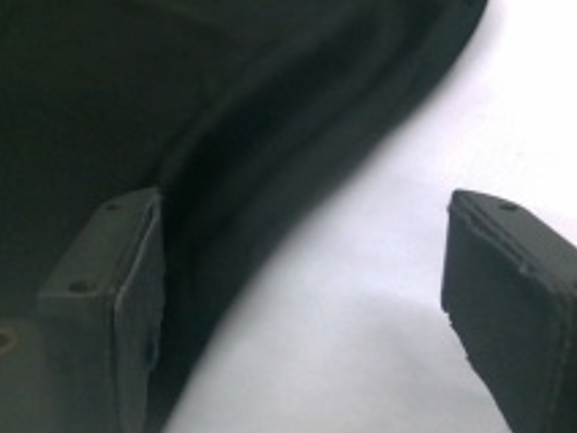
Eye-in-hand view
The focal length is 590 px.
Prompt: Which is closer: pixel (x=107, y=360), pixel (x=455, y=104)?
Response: Pixel (x=107, y=360).

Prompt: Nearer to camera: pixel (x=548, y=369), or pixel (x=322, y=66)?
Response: Pixel (x=548, y=369).

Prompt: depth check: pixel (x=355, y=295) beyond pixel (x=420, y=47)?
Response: No.

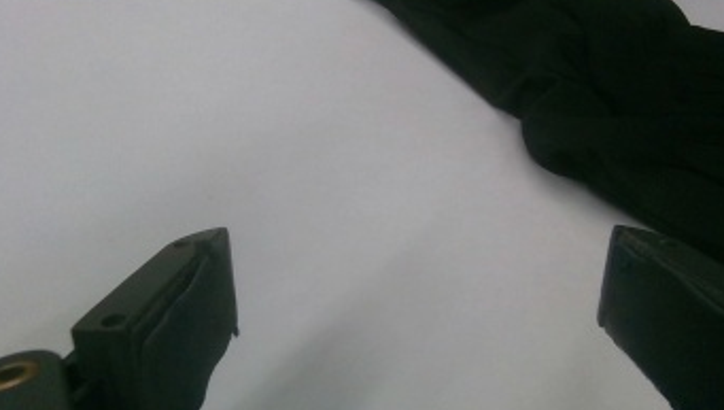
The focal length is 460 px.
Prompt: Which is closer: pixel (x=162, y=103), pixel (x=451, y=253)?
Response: Pixel (x=451, y=253).

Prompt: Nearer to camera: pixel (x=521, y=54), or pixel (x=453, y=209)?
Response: Pixel (x=453, y=209).

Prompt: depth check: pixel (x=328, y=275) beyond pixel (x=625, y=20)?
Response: No.

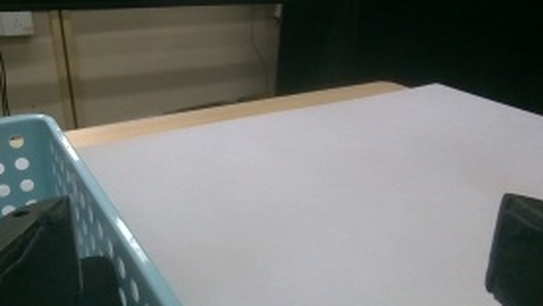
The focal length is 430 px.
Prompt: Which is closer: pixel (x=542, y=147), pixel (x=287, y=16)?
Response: Pixel (x=542, y=147).

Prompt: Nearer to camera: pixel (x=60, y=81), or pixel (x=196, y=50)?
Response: Pixel (x=60, y=81).

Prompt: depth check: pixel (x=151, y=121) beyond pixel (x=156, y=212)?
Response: Yes.

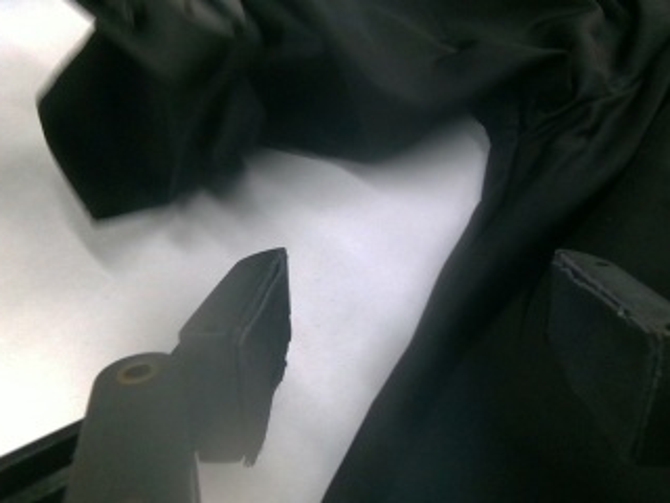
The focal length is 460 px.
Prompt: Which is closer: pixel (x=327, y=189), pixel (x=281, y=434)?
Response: Pixel (x=281, y=434).

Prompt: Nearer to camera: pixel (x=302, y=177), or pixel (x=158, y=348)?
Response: Pixel (x=158, y=348).

